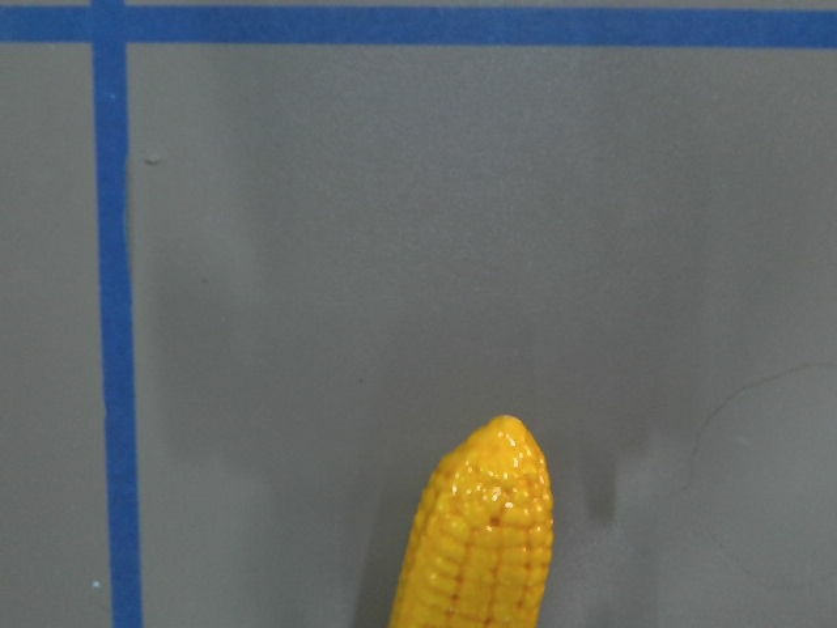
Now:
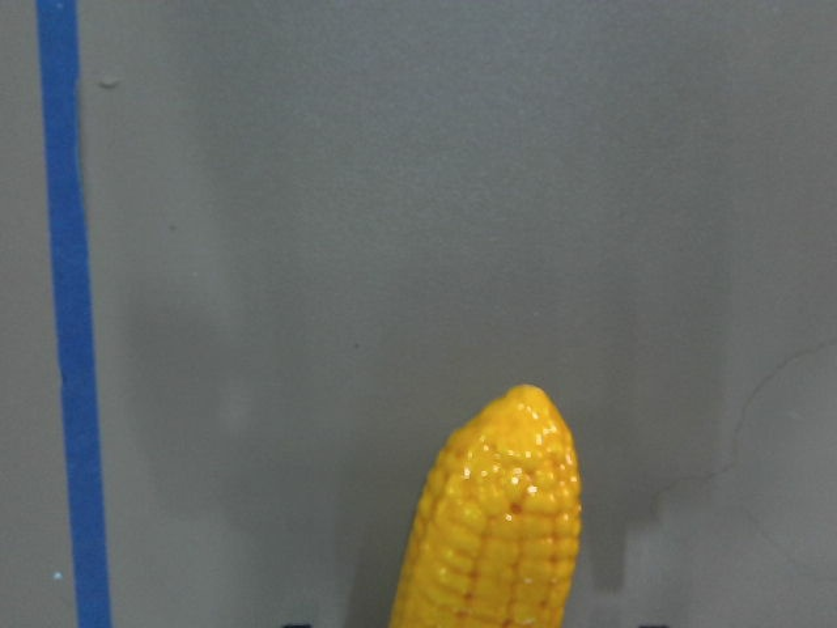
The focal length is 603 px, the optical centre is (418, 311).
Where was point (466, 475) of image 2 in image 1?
[453, 493]
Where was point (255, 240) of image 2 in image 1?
[275, 290]
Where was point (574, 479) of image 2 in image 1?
[547, 496]
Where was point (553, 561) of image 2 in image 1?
[528, 567]
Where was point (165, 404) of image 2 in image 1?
[195, 432]
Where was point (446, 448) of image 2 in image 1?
[437, 470]
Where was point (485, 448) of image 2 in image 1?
[470, 470]
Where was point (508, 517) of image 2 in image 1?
[488, 529]
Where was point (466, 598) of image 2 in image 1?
[453, 599]
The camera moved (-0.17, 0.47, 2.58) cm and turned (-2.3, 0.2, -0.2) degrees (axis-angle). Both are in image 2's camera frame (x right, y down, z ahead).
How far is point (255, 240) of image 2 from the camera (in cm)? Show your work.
Same point in image 1: (275, 290)
Lens distortion: small
Corrected for the turn = (275, 290) rotated by (2.3, -0.2, 0.2) degrees = (273, 265)
Disparity in y = 265 - 240 = 25 px
Pixels from centre = 265 - 311 = -46 px
Depth = (focal length × move down - pixels from centre × move ahead) / disparity = (603 × 0.47 - (-46) × 2.58) / 25 = (283.41 - (-118.68)) / 25 = 402.09 / 25 = 16.1 cm
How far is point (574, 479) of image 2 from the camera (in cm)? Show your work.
Same point in image 1: (547, 496)
Lens distortion: small
Corrected for the turn = (547, 496) rotated by (2.3, -0.2, 0.2) degrees = (543, 470)
Disparity in x = 543 - 574 = -31 px
Pixels from centre = 543 - 418 = 125 px
Depth = (focal length × move right - pixels from centre × move ahead) / disparity = (603 × (-0.17) - 125 × 2.58) / (-31) = (-102.51 - 322.5) / (-31) = -425.01 / (-31) = 13.7 cm
